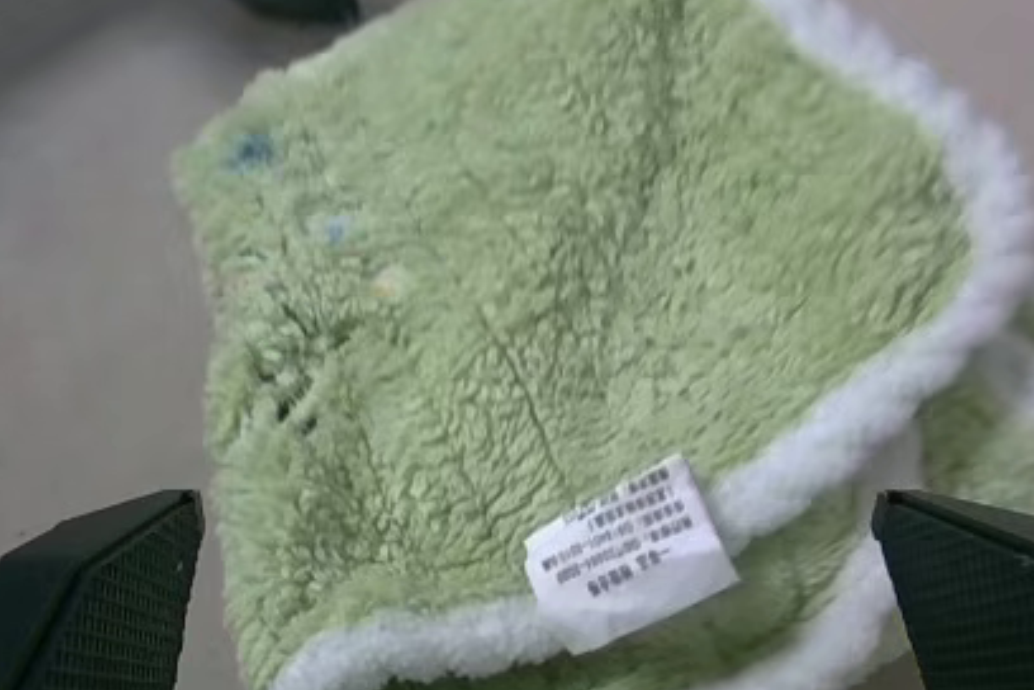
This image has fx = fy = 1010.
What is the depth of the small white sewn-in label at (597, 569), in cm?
12.6
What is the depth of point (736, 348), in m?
0.146
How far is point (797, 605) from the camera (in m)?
0.135
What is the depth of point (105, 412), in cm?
21.8
